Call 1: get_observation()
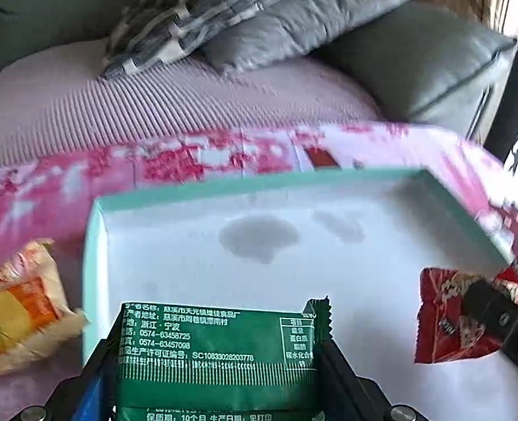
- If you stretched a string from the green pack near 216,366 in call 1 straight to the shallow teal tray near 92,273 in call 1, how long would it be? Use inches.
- My estimate is 4.9 inches.
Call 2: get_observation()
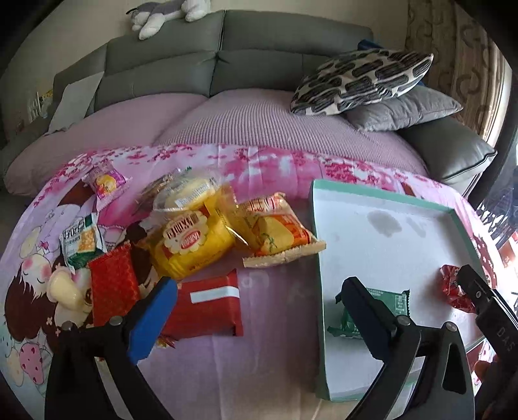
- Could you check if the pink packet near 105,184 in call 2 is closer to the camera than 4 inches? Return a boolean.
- False
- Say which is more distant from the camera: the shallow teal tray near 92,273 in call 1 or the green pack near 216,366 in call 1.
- It would be the shallow teal tray.
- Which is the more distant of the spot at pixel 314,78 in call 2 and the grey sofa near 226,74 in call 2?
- Looks like the grey sofa near 226,74 in call 2.
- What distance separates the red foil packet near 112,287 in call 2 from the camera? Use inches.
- About 5.4 inches from the camera.
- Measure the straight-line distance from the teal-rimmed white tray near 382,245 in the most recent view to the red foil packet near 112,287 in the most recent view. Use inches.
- Estimated: 11.4 inches.
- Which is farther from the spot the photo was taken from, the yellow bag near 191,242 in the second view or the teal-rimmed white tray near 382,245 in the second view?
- The teal-rimmed white tray, it's more distant.
